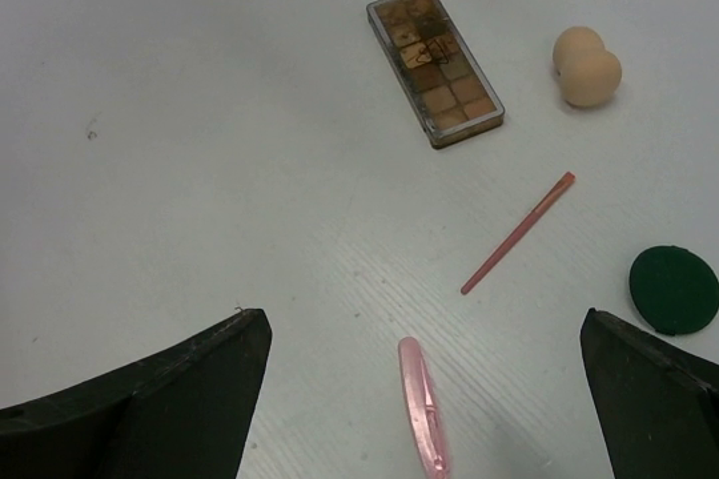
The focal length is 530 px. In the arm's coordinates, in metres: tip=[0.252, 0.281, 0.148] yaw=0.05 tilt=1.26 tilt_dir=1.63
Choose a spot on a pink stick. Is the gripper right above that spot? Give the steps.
Pink stick: at (424, 410)
Where the gripper would land: (436, 393)
Offset right in the picture ≈ -0.007 m
Offset up in the picture ≈ -0.009 m
Picture right, in the arm's axes = (cos(yaw), sin(yaw)) = (cos(0.05), sin(0.05)) = (0.999, 0.050)
Picture up, in the arm's axes = (-sin(yaw), cos(yaw)) = (-0.050, 0.999)
Move = offset right × picture right + offset up × picture up = -0.007 × (0.999, 0.050) + (-0.009) × (-0.050, 0.999) = (-0.007, -0.009) m
Target = tip + move = (0.252, 0.281) + (-0.007, -0.009) = (0.245, 0.272) m
Length of the move = √((-0.007)² + (-0.009)²) = 0.011 m
Lined up (within 0.02 m)? 0.011 < 0.02, so yes
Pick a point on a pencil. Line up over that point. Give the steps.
Pencil: at (517, 234)
Where the gripper would land: (436, 393)
Offset right in the picture ≈ 0.049 m
Offset up in the picture ≈ 0.092 m
Picture right, in the arm's axes = (cos(yaw), sin(yaw)) = (cos(0.05), sin(0.05)) = (0.999, 0.050)
Picture up, in the arm's axes = (-sin(yaw), cos(yaw)) = (-0.050, 0.999)
Move = offset right × picture right + offset up × picture up = 0.049 × (0.999, 0.050) + 0.092 × (-0.050, 0.999) = (0.044, 0.094) m
Target = tip + move = (0.252, 0.281) + (0.044, 0.094) = (0.296, 0.375) m
Length of the move = √(0.044² + 0.094²) = 0.104 m
Already lined up (within 0.02 m)? 0.104 ≥ 0.02, so no
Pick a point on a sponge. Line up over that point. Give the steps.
Sponge: at (586, 67)
Where the gripper would land: (436, 393)
Offset right in the picture ≈ 0.096 m
Offset up in the picture ≈ 0.188 m
Picture right, in the arm's axes = (cos(yaw), sin(yaw)) = (cos(0.05), sin(0.05)) = (0.999, 0.050)
Picture up, in the arm's axes = (-sin(yaw), cos(yaw)) = (-0.050, 0.999)
Move = offset right × picture right + offset up × picture up = 0.096 × (0.999, 0.050) + 0.188 × (-0.050, 0.999) = (0.087, 0.193) m
Target = tip + move = (0.252, 0.281) + (0.087, 0.193) = (0.339, 0.474) m
Length of the move = √(0.087² + 0.193²) = 0.212 m
Already lined up (within 0.02 m)? 0.212 ≥ 0.02, so no
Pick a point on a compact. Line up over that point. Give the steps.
Compact: at (674, 290)
Where the gripper would land: (436, 393)
Offset right in the picture ≈ 0.133 m
Offset up in the picture ≈ 0.053 m
Picture right, in the arm's axes = (cos(yaw), sin(yaw)) = (cos(0.05), sin(0.05)) = (0.999, 0.050)
Picture up, in the arm's axes = (-sin(yaw), cos(yaw)) = (-0.050, 0.999)
Move = offset right × picture right + offset up × picture up = 0.133 × (0.999, 0.050) + 0.053 × (-0.050, 0.999) = (0.130, 0.060) m
Target = tip + move = (0.252, 0.281) + (0.130, 0.060) = (0.382, 0.341) m
Length of the move = √(0.130² + 0.060²) = 0.143 m
Already lined up (within 0.02 m)? 0.143 ≥ 0.02, so no
